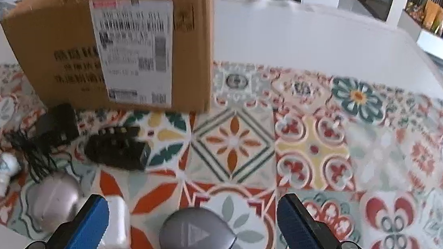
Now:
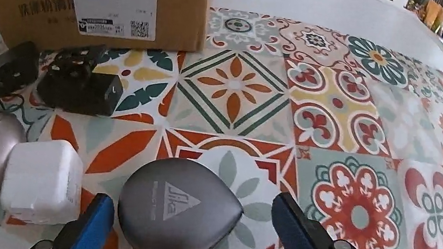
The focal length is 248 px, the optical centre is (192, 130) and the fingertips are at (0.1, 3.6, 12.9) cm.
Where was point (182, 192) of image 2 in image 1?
[198, 228]
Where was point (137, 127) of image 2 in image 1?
[164, 180]
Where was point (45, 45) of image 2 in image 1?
[78, 105]
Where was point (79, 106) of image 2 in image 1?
[119, 163]
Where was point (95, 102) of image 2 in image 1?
[131, 162]
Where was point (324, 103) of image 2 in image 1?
[303, 150]
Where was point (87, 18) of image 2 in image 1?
[115, 89]
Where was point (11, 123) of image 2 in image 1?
[69, 180]
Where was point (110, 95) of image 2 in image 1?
[143, 158]
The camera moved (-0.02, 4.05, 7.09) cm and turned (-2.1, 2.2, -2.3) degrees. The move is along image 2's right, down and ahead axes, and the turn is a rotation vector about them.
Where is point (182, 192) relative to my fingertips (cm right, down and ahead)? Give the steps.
Match in image 1: (198, 228)
Lens distortion: too large to triangulate
Depth by eye: about 11.2 cm
Right of the camera = (x - centre x) * depth / focal length = (182 - 192) * 11.2 / 248 = -0.5 cm
Down from the camera = (y - centre y) * depth / focal length = (192 - 130) * 11.2 / 248 = 2.8 cm
Offset = (right, down, depth) - fingertips = (-0.5, 2.8, 11.2) - (0.1, 3.6, 12.9) = (-0.6, -0.8, -1.7) cm
Is that point where the fingertips would close? maybe
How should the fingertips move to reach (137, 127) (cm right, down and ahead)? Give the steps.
Match in image 1: (164, 180)
Lens distortion: small
With the camera's turn undone = (164, 180) rotated by (2.1, -2.2, 2.3) degrees = (153, 169)
Parallax in y = 169 - 127 = 42 px
Pixels from centre = 169 - 130 = 39 px
Depth = (focal length * move down - pixels from centre * move ahead) / parallax = (248 * 4.05 - 39 * 7.09) / 42 = (1004.4 - 276.51) / 42 = 727.89 / 42 = 17.3 cm
Right of the camera = (x - centre x) * depth / focal length = (137 - 192) * 17.3 / 248 = -3.8 cm
Down from the camera = (y - centre y) * depth / focal length = (127 - 130) * 17.3 / 248 = -0.2 cm
Offset = (right, down, depth) - fingertips = (-3.8, -0.2, 17.3) - (0.1, 3.6, 12.9) = (-3.9, -3.8, 4.4) cm
Is that point where the fingertips would close? no
